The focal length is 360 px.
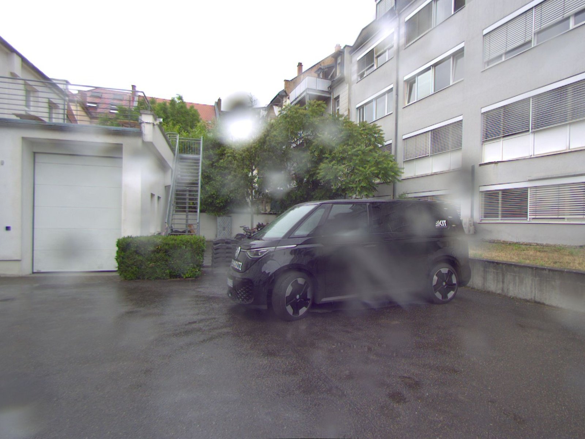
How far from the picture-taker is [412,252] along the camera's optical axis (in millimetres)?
6241

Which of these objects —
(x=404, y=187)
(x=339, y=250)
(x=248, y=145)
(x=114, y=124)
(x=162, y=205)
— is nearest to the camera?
(x=339, y=250)

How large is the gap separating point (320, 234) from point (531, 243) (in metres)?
8.85

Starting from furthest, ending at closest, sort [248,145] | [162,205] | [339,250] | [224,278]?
[248,145] > [162,205] > [224,278] > [339,250]

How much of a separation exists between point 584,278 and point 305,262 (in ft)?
15.3

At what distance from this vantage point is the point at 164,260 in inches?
357

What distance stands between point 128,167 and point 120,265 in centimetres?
315

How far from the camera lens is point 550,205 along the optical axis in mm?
11798

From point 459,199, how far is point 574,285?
9.92 metres

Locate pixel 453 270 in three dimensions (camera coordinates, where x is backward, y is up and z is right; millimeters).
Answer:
(-6736, -949, 3102)

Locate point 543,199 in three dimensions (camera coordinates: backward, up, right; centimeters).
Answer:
(-1189, 67, 862)

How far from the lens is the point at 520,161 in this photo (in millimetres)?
12557

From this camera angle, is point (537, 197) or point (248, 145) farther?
point (248, 145)

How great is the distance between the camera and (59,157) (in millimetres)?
10976

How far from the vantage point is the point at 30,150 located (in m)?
10.8

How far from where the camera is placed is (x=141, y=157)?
11.4m

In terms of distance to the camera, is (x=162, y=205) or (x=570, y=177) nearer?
(x=570, y=177)

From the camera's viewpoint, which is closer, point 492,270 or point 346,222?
point 346,222

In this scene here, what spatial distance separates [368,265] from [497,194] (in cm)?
1027

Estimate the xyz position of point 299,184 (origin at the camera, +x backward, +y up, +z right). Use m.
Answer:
(-21.34, 1.99, 0.46)

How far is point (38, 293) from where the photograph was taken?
35.5ft

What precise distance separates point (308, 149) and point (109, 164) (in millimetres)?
9658

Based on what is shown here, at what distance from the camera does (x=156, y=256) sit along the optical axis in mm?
9046
